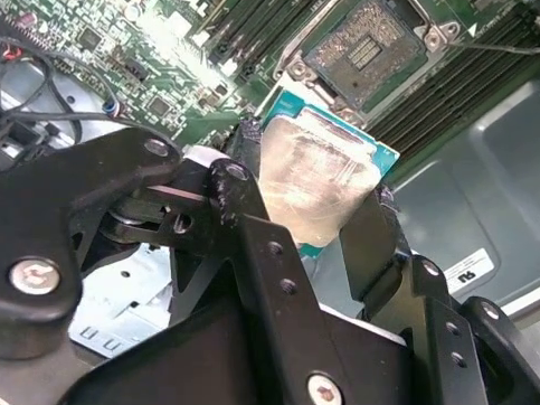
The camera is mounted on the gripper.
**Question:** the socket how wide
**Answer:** about 0.066 meters

